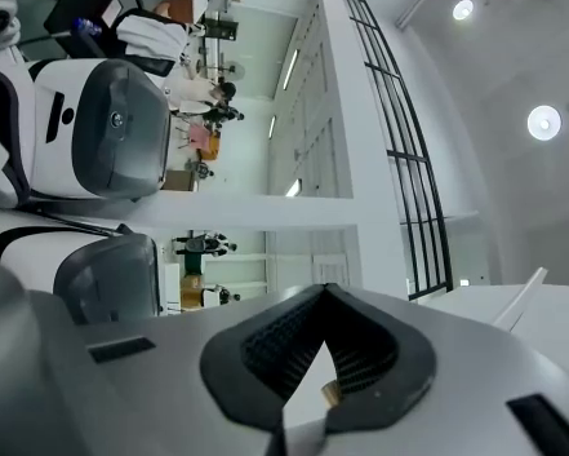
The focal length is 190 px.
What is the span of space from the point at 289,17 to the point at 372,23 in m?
2.484

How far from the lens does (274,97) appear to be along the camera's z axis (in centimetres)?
678.8

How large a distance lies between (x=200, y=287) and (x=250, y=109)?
657.3 centimetres

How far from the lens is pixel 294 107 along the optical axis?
4201mm

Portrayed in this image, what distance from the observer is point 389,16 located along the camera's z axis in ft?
9.110

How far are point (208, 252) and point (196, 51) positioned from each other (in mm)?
5808

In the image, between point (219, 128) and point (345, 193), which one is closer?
point (345, 193)

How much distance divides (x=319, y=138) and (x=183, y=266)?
5.799 m

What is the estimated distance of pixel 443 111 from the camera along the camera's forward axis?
2548 mm

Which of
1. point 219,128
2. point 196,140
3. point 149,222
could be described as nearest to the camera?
point 149,222

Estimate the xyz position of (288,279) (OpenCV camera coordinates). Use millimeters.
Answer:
(69, 1148, 4429)

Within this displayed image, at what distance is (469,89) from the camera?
6.953ft

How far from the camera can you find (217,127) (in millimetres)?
6508

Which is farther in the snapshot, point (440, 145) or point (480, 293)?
point (440, 145)

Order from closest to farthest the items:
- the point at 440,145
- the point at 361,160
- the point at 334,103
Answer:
the point at 361,160
the point at 334,103
the point at 440,145

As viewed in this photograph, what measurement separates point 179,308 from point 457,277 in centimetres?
564.4

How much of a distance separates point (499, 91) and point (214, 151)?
7.952 m

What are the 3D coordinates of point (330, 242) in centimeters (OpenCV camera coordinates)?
(54.4, 17.9, 230.5)

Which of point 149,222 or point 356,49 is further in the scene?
point 356,49

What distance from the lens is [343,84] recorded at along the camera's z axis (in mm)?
1651

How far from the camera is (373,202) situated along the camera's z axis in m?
1.492

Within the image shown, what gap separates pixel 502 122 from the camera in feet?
5.796

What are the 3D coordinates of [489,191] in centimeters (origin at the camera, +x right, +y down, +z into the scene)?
(324.3, -42.4, 204.8)
